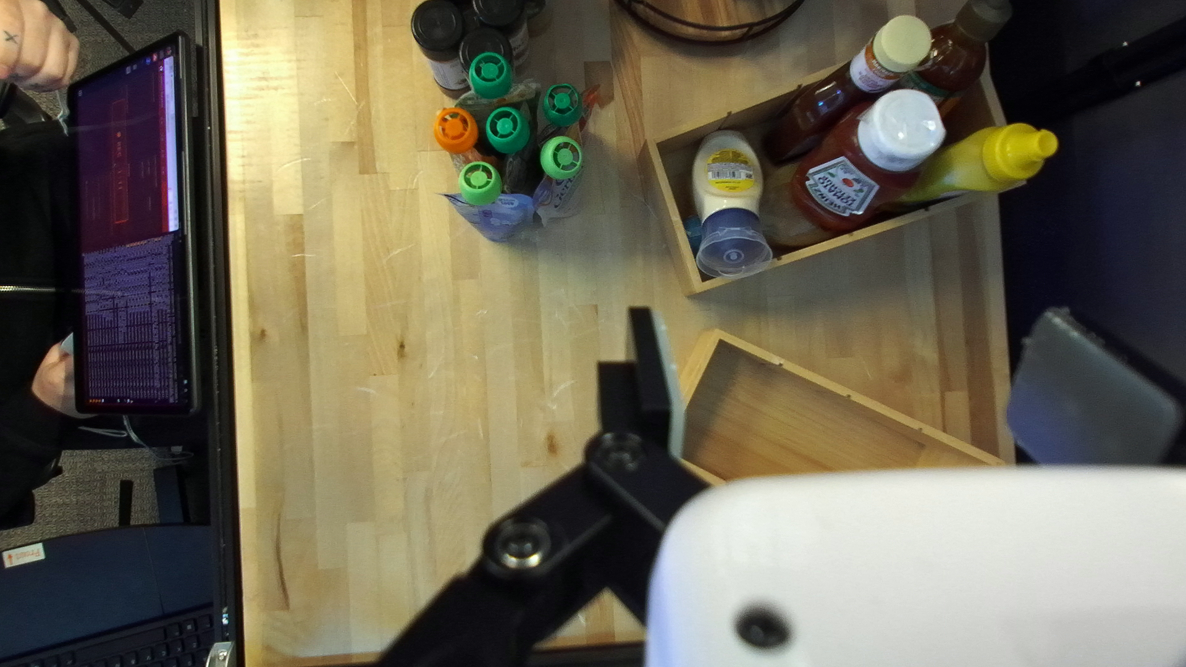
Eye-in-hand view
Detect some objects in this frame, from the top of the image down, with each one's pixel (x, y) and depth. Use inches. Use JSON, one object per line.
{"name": "black capped spice jar", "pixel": [438, 29], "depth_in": 20.9}
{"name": "black capped spice jar", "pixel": [480, 40], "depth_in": 20.9}
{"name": "ketchup bottle", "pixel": [904, 41], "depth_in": 17.2}
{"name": "ketchup bottle", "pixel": [957, 57], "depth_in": 19.4}
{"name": "green capped spice bottle", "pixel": [560, 106], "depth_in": 19.4}
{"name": "orange capped spice bottle", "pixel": [455, 130], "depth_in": 18.9}
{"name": "green capped spice bottle", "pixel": [508, 130], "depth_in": 19.0}
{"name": "ketchup bottle", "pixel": [875, 153], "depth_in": 18.1}
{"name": "green capped spice bottle", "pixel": [561, 157], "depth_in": 19.4}
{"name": "yellow mustard bottle", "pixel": [993, 159], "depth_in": 18.5}
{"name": "wooden box", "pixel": [666, 160], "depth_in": 24.7}
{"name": "mayonnaise bottle", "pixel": [727, 175], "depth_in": 22.6}
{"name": "green capped spice bottle", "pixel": [480, 183], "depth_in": 19.3}
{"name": "laptop", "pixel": [151, 339], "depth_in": 25.0}
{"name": "wooden box", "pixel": [751, 411], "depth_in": 24.9}

